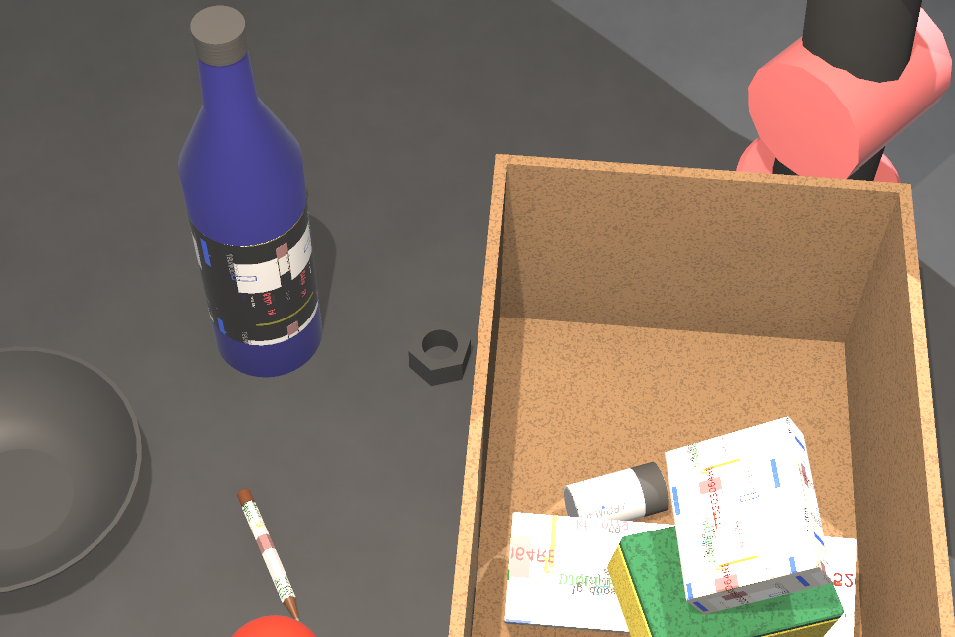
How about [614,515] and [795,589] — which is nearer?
[795,589]

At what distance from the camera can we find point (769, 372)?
1092mm

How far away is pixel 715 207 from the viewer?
0.997 metres

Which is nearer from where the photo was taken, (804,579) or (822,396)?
(804,579)

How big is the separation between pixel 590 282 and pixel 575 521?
205 millimetres

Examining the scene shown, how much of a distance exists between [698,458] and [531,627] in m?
0.177

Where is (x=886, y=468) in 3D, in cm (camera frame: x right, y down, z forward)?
(24.9, 9.1, 94.9)

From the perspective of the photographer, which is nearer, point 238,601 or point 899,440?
point 899,440

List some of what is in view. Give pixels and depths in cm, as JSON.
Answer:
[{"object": "box", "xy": [746, 517], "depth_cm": 85.0}, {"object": "nut", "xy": [439, 367], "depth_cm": 107.0}]

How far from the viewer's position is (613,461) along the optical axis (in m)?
1.049

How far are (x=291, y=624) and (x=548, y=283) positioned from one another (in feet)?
0.990

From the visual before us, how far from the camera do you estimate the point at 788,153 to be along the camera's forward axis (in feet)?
3.530

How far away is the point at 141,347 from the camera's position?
3.608 ft

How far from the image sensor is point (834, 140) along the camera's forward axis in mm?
1032

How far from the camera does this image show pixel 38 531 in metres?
1.012

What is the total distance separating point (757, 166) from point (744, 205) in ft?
0.572

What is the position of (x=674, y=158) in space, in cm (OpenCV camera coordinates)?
(15.3, -12.4, 120.8)

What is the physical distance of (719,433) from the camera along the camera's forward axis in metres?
1.063
